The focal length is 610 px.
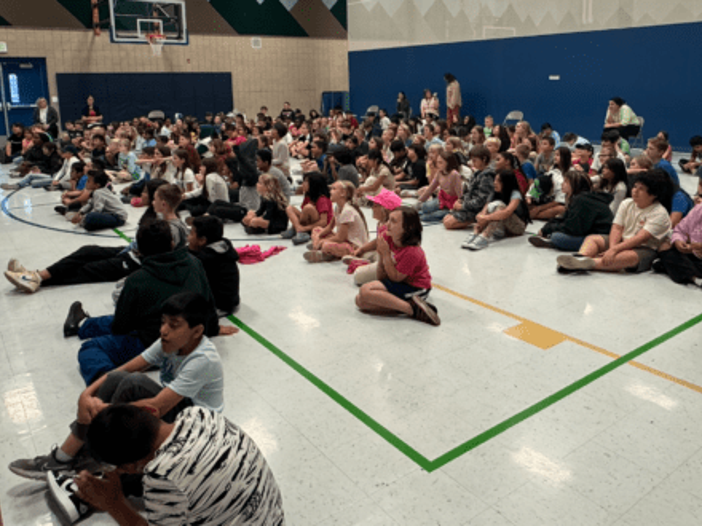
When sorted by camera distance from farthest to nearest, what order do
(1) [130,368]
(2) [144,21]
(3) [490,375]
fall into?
(2) [144,21] → (3) [490,375] → (1) [130,368]

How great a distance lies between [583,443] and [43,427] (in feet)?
10.5

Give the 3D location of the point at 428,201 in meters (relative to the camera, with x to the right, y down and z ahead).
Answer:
(1.21, -0.96, 9.54)

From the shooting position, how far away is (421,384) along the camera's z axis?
166 inches

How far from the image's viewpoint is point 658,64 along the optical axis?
16.0 m

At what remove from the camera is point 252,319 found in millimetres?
5487

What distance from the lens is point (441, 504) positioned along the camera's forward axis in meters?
3.00

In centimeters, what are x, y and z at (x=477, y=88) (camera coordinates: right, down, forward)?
(431, -593, 2073)

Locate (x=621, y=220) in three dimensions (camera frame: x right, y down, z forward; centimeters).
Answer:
(293, -46, 657)

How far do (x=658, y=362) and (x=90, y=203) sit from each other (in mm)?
7929

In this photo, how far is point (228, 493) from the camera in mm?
2133

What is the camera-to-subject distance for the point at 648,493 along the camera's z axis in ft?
9.98

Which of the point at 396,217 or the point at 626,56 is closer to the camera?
the point at 396,217

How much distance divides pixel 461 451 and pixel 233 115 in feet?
65.2

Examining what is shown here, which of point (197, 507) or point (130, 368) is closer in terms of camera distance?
point (197, 507)

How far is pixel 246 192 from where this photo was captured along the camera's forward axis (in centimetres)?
945

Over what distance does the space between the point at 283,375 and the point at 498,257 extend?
3.77m

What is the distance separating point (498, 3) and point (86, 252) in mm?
16953

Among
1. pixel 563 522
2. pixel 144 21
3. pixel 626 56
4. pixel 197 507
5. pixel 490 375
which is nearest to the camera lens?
pixel 197 507

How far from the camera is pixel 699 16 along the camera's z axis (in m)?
14.9

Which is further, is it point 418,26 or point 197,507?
point 418,26

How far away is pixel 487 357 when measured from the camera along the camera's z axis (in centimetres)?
460

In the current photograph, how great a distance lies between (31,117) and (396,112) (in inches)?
507
